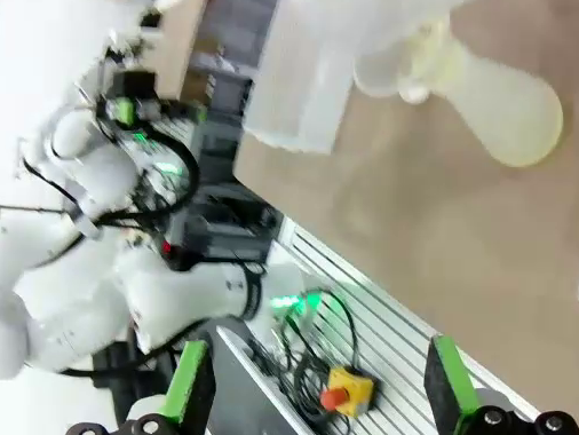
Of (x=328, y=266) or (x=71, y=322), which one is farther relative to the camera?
(x=328, y=266)

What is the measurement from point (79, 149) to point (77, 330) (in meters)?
0.35

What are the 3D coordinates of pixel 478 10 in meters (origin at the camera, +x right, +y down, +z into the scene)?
(0.245, -0.276, 0.459)

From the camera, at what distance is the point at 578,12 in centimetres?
34.2

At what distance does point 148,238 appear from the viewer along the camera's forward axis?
204.3 cm

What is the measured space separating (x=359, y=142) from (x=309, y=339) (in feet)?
1.55

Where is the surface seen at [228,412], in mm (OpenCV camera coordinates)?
(-176, 546, 1069)

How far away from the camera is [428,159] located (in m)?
0.52

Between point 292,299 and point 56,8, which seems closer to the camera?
point 292,299

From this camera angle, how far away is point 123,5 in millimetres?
3088

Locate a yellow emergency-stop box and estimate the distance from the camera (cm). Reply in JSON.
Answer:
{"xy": [342, 397], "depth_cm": 67.9}

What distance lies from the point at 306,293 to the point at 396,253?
0.39 meters

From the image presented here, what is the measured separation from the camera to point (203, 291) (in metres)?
0.78

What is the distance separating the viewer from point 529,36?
15.66 inches

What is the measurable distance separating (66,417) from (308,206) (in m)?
2.38

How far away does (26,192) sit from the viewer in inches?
126.62

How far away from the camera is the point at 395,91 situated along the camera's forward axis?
310mm

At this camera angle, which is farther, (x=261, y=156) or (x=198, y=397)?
(x=261, y=156)
